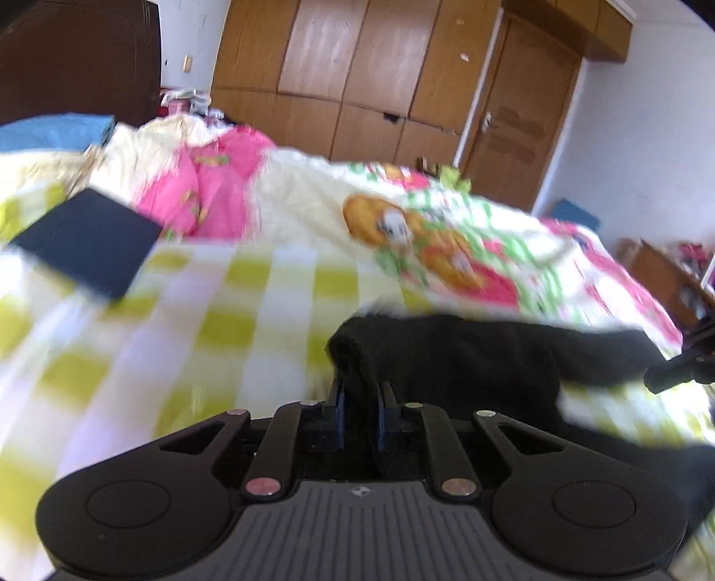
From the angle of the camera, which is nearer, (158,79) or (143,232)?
(143,232)

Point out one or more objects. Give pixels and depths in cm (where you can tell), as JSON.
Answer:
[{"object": "dark blue tablet case", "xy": [90, 241], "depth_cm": 30.0}, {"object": "black pants", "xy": [469, 352]}, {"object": "yellow-checked sheet", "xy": [187, 322], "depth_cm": 29.2}, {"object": "cartoon quilt", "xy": [425, 233], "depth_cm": 62.6}, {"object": "wooden wardrobe", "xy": [380, 80], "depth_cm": 167.8}]

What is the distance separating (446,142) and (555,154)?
1450 mm

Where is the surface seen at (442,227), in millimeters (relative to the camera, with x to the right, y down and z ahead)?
(169, -174, 664)

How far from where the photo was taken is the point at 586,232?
1289 mm

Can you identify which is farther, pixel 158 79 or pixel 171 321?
pixel 158 79

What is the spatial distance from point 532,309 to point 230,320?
1.589 ft

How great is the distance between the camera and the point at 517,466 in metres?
0.06

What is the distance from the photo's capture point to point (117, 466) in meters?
0.06

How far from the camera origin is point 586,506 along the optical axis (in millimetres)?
46

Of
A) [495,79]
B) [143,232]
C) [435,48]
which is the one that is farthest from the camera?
[495,79]

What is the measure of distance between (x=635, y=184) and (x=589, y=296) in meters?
2.04

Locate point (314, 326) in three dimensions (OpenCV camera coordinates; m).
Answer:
(-0.048, 0.015, 0.343)

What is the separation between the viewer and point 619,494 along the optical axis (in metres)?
0.05

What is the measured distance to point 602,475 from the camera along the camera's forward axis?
0.05 m

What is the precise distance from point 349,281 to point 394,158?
1.86m

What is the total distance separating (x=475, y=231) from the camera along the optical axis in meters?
0.82

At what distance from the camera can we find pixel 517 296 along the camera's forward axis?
54.1cm
